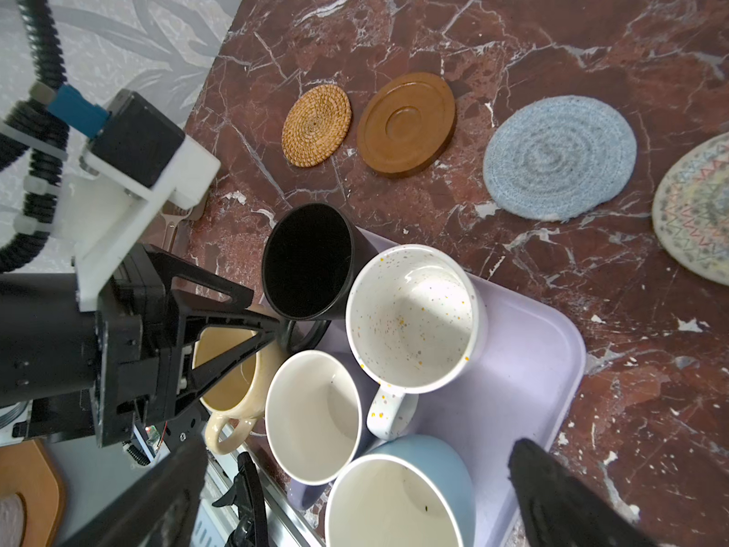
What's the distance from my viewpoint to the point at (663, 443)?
0.211 m

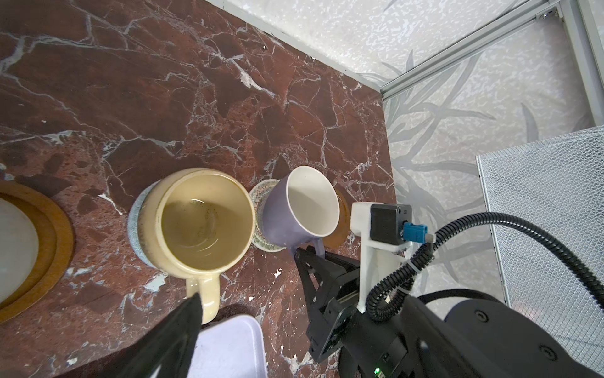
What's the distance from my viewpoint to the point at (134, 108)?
0.245 m

